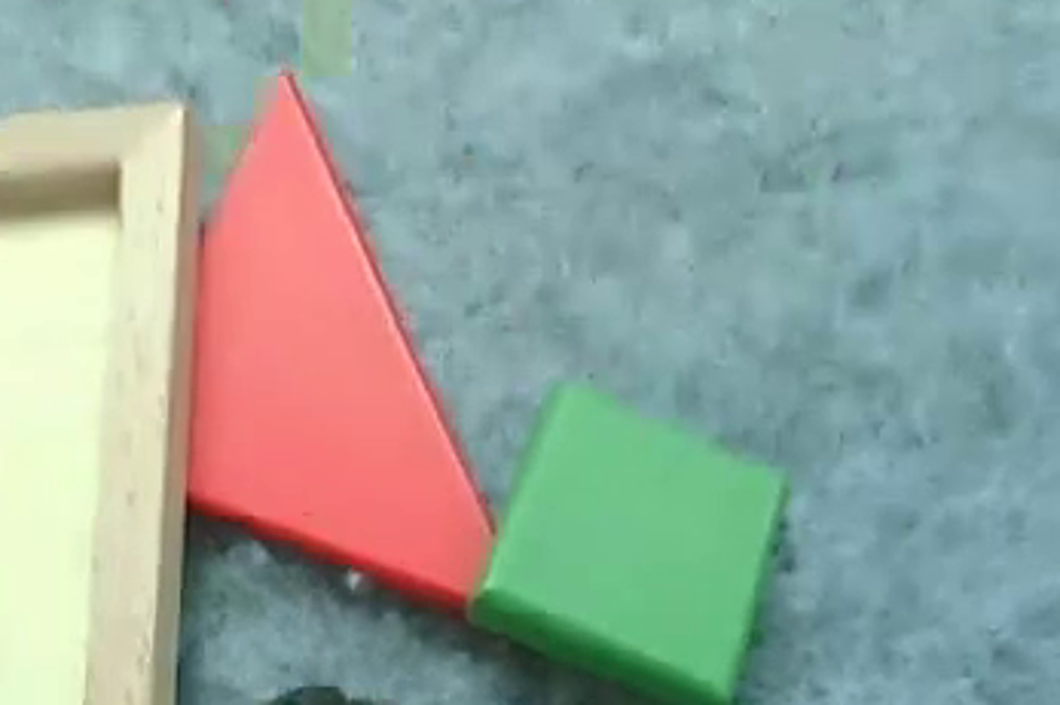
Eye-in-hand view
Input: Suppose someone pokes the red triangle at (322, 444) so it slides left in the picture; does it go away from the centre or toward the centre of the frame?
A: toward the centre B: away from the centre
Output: B
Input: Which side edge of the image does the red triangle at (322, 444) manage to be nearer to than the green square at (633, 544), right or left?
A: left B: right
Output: A
